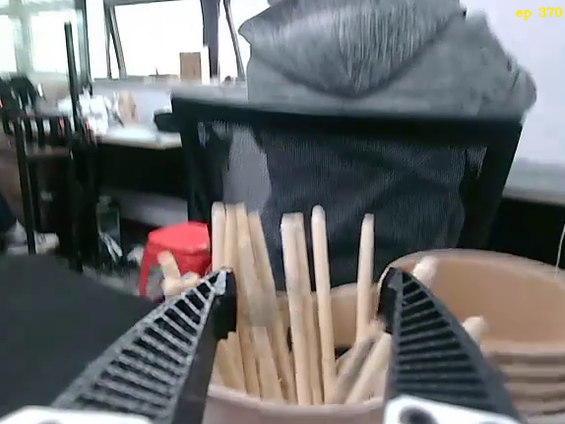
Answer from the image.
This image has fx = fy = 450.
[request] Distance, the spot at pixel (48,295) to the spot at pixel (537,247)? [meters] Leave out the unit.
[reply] 1.245
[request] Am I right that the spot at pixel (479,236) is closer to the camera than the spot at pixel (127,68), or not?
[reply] yep
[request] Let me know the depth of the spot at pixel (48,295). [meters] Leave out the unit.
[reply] 0.544
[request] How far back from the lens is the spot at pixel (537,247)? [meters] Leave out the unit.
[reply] 1.282
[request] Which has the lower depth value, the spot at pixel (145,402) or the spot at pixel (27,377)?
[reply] spot at pixel (145,402)
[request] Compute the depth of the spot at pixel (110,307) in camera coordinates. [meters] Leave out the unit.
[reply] 0.521
